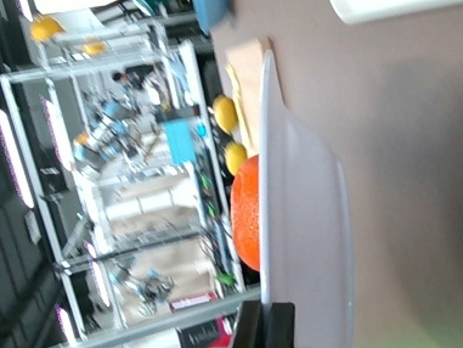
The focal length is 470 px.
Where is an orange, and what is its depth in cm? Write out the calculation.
Pixel: (246, 181)
Edge pixels: (244, 162), (245, 263)
Apparent size = sqrt((245 - 244)^2 + (263 - 162)^2) = 101 px
Physical size: about 5.4 cm
Depth = focal length * physical size / apparent size = 470 * 5.4 / 101 = 25.1 cm
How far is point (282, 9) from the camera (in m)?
0.592
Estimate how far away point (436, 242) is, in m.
0.355
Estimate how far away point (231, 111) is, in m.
1.066
